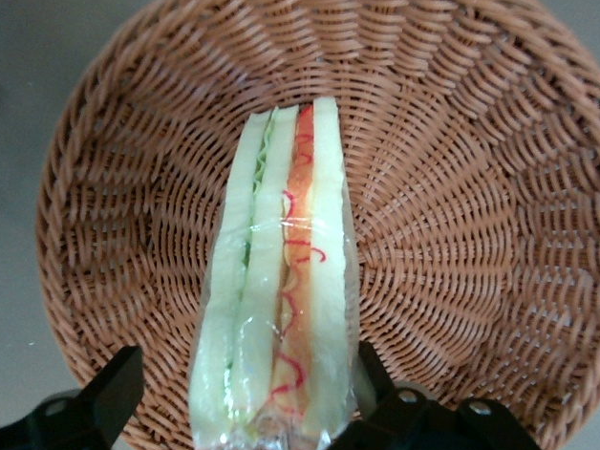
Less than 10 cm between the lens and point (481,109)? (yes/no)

No.

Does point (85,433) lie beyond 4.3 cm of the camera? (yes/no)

Yes.

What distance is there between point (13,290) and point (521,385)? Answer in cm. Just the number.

32.4

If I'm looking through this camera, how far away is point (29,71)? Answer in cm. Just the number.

22.4

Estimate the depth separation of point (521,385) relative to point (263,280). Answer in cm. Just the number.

7.0

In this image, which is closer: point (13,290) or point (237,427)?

point (237,427)

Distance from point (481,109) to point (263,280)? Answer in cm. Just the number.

14.4

